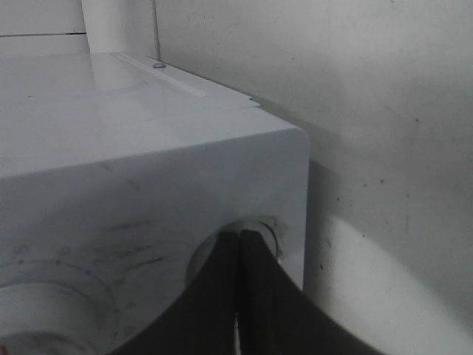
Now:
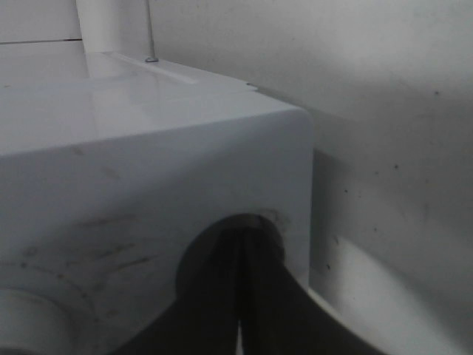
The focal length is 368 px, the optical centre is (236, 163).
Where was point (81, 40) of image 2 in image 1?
[85, 34]
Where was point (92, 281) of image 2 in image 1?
[114, 277]
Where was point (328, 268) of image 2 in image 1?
[321, 267]
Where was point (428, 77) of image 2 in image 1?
[410, 105]
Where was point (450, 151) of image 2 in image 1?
[427, 171]
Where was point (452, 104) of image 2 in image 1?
[430, 131]
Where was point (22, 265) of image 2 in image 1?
[57, 262]
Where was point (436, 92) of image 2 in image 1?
[417, 119]
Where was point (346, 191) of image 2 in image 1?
[338, 199]
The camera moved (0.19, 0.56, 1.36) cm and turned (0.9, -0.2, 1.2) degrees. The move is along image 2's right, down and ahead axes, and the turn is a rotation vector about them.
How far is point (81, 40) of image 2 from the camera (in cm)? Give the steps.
In image 1: (85, 34)
Lens distortion: small
With the camera's turn undone = (85, 34) rotated by (-0.9, 0.2, -1.2) degrees = (85, 44)
Shift in x = 85 - 81 = 4 px, too small to triangulate
Depth ~ 82.5 cm
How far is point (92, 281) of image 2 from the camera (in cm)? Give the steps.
In image 1: (114, 277)
Lens distortion: small
With the camera's turn undone = (114, 277) rotated by (-0.9, 0.2, -1.2) degrees = (117, 286)
Shift in x = 117 - 92 = 25 px
Pixels from centre = 117 - 236 = -119 px
Depth = (focal length * move right - pixels from centre * move ahead) / shift = (368 * 0.19 - (-119) * 1.36) / 25 = (69.92 - (-161.84)) / 25 = 231.76 / 25 = 9.3 cm
